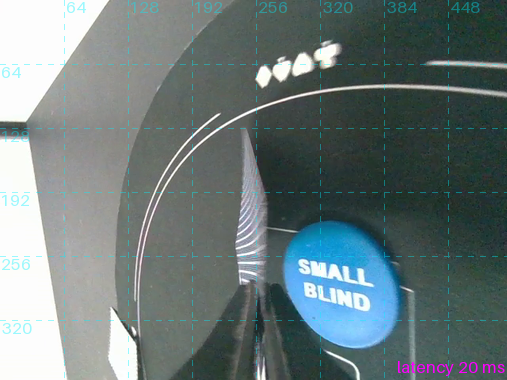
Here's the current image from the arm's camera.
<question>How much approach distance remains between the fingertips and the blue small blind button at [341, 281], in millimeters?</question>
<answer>17 millimetres.</answer>
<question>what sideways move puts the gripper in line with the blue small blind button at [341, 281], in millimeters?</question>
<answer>Right 31 millimetres.</answer>
